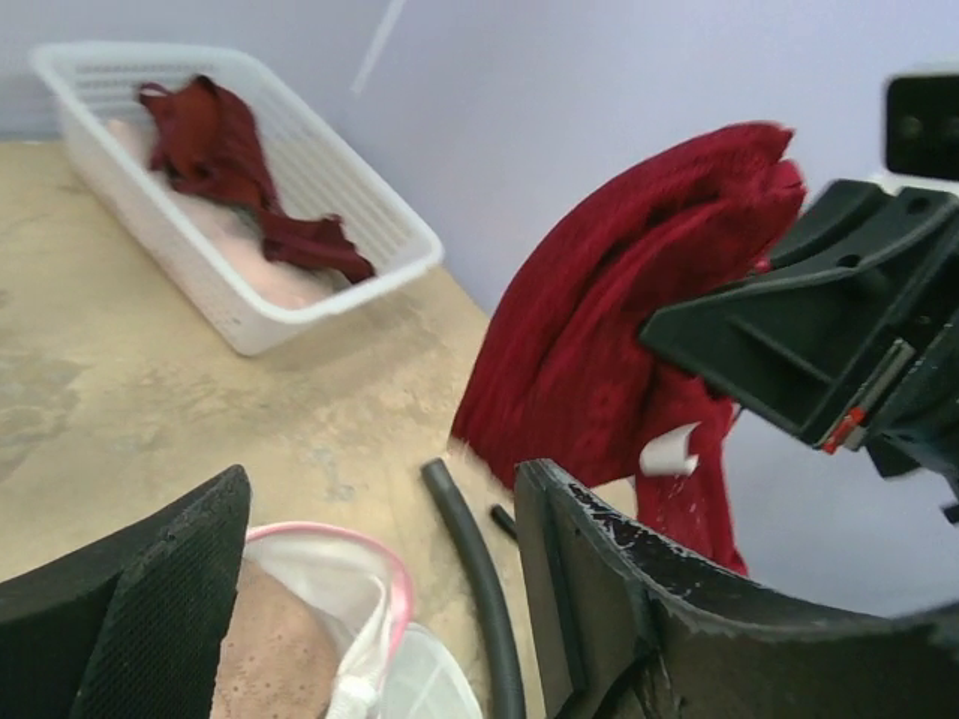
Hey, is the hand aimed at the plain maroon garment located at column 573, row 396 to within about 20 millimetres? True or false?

false

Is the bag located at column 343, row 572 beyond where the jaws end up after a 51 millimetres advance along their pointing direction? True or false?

true

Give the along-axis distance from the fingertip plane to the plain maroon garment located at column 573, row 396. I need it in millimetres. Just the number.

41

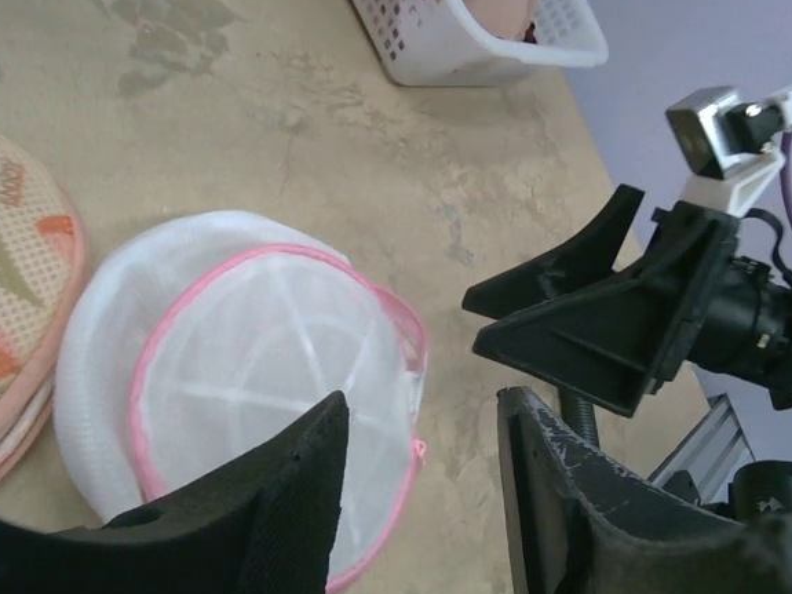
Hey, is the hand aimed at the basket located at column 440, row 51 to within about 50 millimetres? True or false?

false

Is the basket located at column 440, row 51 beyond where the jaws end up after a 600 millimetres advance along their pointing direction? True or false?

false

